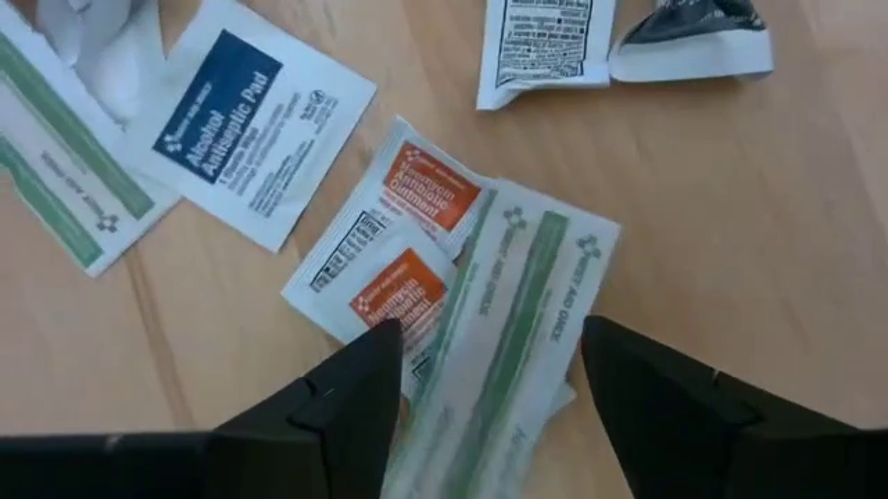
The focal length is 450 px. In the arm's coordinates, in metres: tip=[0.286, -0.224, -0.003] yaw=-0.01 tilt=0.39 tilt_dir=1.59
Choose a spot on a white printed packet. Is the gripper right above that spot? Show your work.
White printed packet: at (239, 133)
Where the gripper would land: (489, 331)
Gap right in the picture ≈ -0.064 m
Gap up in the picture ≈ 0.050 m
Picture right, in the arm's axes = (cos(yaw), sin(yaw)) = (cos(-0.01), sin(-0.01)) = (1.000, -0.010)
Picture up, in the arm's axes = (-sin(yaw), cos(yaw)) = (0.010, 1.000)
Move = gap right × picture right + gap up × picture up = -0.064 × (1.000, -0.010) + 0.050 × (0.010, 1.000) = (-0.064, 0.051) m
Goal = tip + move = (0.286, -0.224) + (-0.064, 0.051) = (0.222, -0.173) m
Distance to move = √((-0.064)² + 0.051²) = 0.082 m
Lined up (within 0.02 m)? 0.082 ≥ 0.02, so no
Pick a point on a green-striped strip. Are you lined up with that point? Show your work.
Green-striped strip: at (65, 126)
Where the gripper would land: (489, 331)
Gap right in the picture ≈ -0.113 m
Gap up in the picture ≈ 0.054 m
Picture right, in the arm's axes = (cos(yaw), sin(yaw)) = (cos(-0.01), sin(-0.01)) = (1.000, -0.010)
Picture up, in the arm's axes = (-sin(yaw), cos(yaw)) = (0.010, 1.000)
Move = gap right × picture right + gap up × picture up = -0.113 × (1.000, -0.010) + 0.054 × (0.010, 1.000) = (-0.112, 0.055) m
Goal = tip + move = (0.286, -0.224) + (-0.112, 0.055) = (0.174, -0.169) m
Distance to move = √((-0.112)² + 0.055²) = 0.125 m
Lined up (within 0.02 m)? 0.125 ≥ 0.02, so no
